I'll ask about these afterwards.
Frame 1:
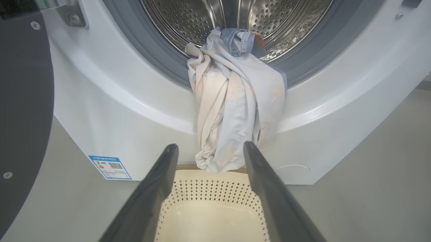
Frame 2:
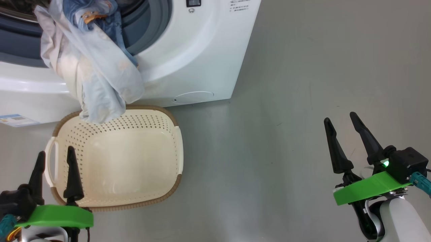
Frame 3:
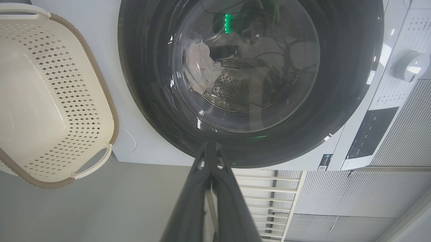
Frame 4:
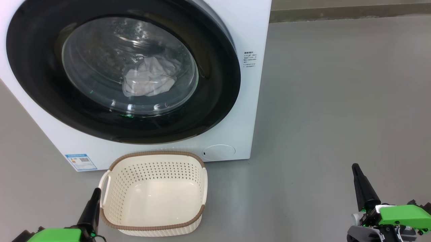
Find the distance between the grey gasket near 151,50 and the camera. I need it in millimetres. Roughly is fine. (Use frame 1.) roughly 204 millimeters
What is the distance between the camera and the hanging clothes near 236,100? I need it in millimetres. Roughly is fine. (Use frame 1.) roughly 220 millimeters
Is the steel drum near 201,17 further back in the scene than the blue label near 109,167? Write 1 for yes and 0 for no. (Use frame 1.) 1
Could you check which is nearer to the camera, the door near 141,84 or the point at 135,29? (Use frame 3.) the point at 135,29
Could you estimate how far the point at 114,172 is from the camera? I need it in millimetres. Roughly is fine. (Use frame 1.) roughly 369 millimeters
